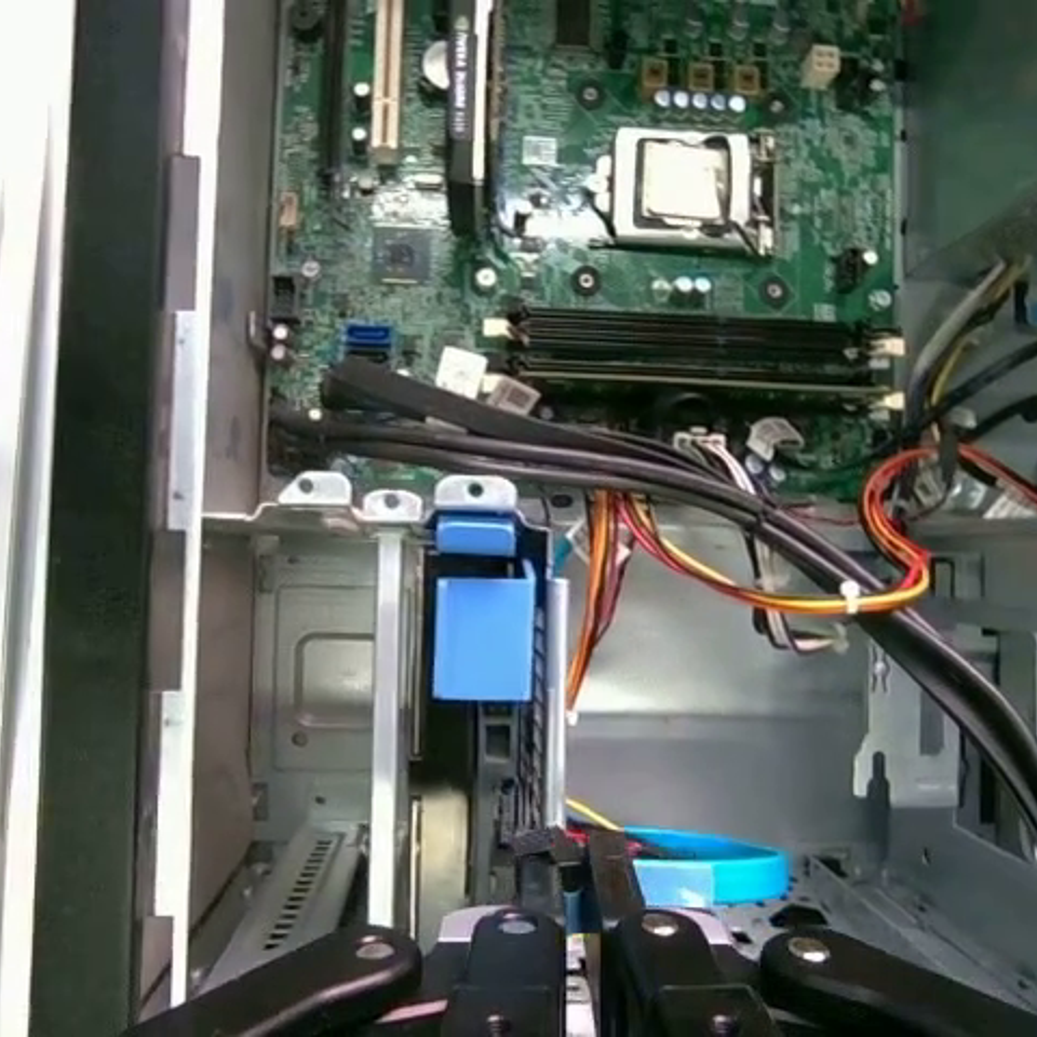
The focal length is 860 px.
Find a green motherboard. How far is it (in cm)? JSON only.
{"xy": [370, 247], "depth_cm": 32.6}
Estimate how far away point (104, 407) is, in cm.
16.3
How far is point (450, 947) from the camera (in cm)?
11.1
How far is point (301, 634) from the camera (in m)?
0.33
